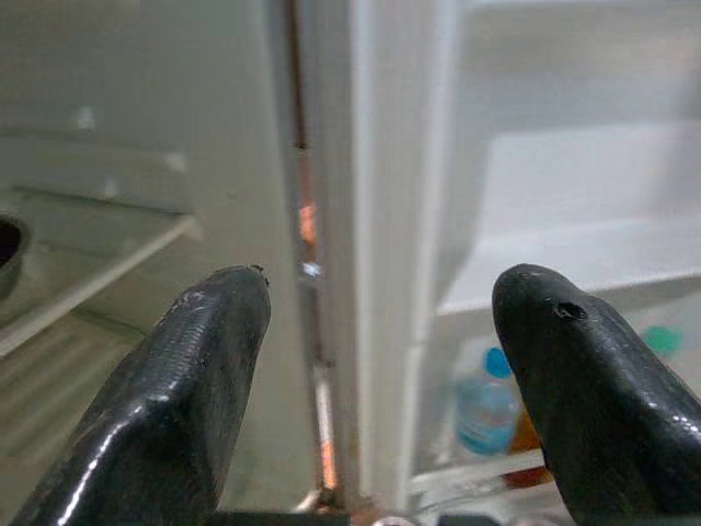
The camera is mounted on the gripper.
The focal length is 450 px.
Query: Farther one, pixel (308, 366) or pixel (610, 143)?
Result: pixel (308, 366)
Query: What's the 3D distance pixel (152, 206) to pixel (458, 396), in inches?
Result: 13.9 inches
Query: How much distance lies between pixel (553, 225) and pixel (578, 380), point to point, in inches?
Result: 13.6 inches
